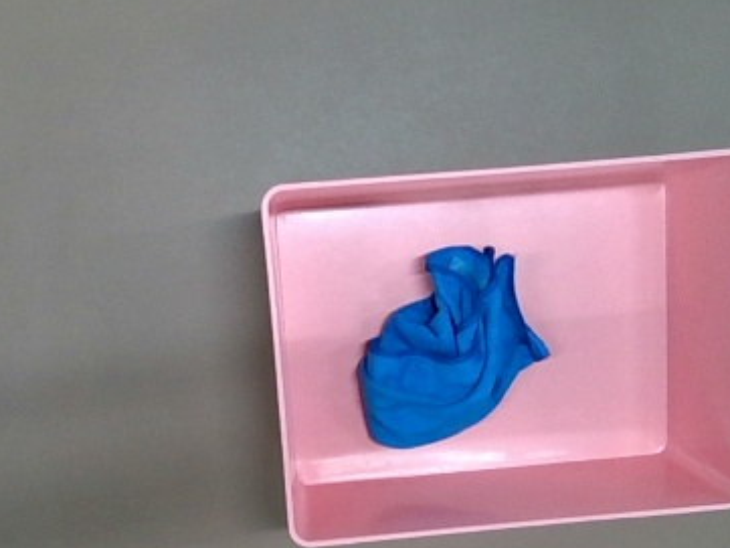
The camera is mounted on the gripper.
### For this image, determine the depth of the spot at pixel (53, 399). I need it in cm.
About 58.0cm

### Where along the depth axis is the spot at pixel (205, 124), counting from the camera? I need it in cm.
About 58.3cm

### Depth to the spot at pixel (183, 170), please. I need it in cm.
About 58.3cm

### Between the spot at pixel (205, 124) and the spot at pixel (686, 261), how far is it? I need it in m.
About 0.371m

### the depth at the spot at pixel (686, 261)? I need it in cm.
About 61.4cm

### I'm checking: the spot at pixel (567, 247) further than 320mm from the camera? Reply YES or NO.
YES

